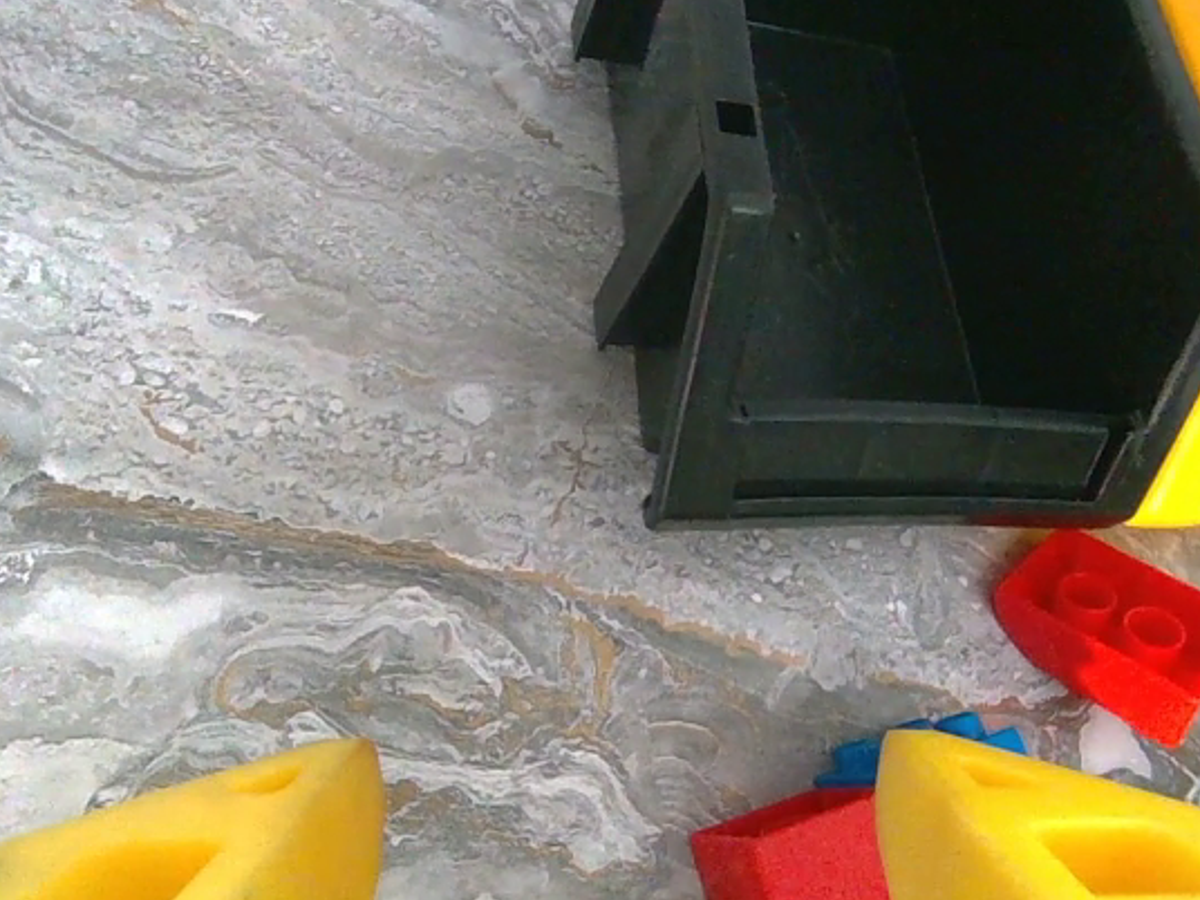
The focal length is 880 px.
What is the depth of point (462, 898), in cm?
16.5
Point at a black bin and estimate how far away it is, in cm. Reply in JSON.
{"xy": [932, 274], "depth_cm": 25.6}
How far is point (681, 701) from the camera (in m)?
0.191
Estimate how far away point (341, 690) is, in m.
0.172
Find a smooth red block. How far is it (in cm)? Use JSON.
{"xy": [1136, 641], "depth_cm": 20.3}
